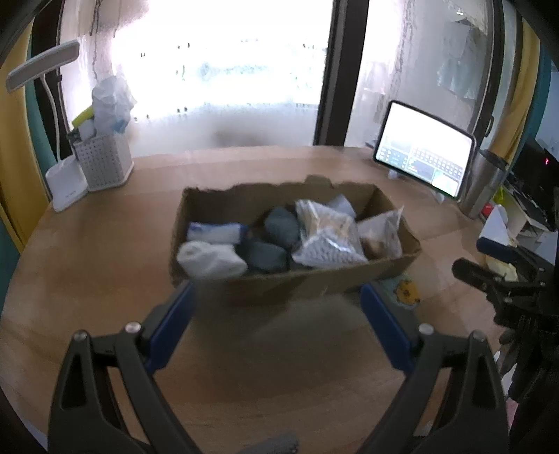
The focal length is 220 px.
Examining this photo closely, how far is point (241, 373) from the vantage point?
0.161 m

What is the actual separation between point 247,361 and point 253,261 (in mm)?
102

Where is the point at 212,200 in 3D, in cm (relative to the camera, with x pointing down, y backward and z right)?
(-3.1, -24.6, -7.7)

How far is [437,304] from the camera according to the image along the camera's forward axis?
0.718ft

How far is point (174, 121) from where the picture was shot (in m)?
0.451

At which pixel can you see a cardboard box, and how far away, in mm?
[315,283], 187 mm

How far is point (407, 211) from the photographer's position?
1.179ft

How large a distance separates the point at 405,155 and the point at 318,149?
0.221 m

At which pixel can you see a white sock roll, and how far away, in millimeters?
(209, 260), 159 millimeters

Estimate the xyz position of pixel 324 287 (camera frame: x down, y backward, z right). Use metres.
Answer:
(0.060, -0.202, 0.046)

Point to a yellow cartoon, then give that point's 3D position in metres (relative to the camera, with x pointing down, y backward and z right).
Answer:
[405, 291], at (0.075, -0.208, 0.148)

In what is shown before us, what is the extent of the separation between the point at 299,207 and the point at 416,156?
37.1 cm

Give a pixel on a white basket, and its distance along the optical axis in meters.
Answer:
[103, 164], 0.293 meters

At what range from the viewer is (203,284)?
0.517 feet

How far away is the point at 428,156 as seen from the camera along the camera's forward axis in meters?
0.392

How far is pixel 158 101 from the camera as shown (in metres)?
0.398

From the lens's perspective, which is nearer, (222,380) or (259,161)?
(222,380)

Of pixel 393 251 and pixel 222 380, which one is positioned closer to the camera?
pixel 222 380

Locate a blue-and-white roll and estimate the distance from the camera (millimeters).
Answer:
(215, 232), 193 millimeters

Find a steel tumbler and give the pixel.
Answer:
(482, 184)

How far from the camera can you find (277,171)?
411mm

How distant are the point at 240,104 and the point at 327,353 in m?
0.538
